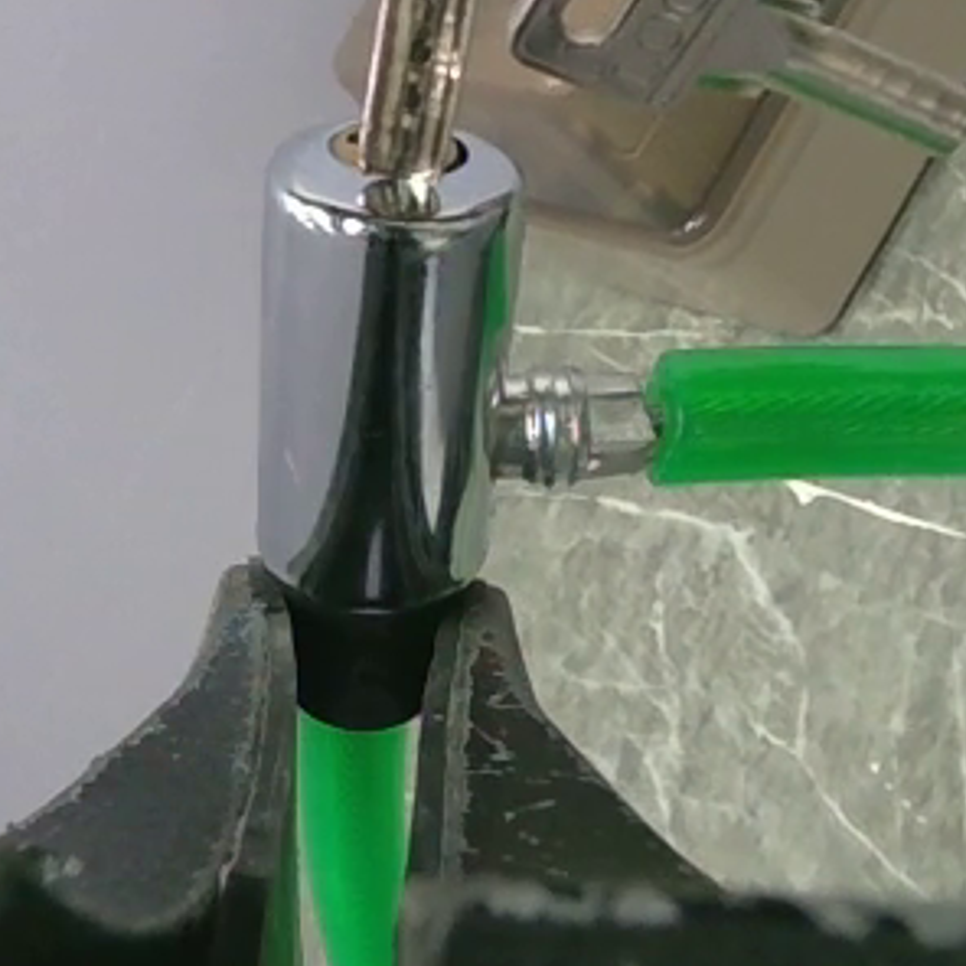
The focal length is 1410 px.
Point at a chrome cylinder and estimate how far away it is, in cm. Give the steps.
Pixel: (383, 269)
Edges: (267, 367), (499, 376)
Apparent size = √((499 - 267)² + (376 - 367)²) = 232 px
True size ≈ 1.9 cm
Depth = focal length · true size / apparent size = 1410 · 1.9 / 232 = 11.5 cm
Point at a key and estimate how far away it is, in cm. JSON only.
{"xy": [719, 27], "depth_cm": 11.3}
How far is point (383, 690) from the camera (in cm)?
10.7
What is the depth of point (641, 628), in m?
0.679
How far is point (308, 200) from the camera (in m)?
0.109
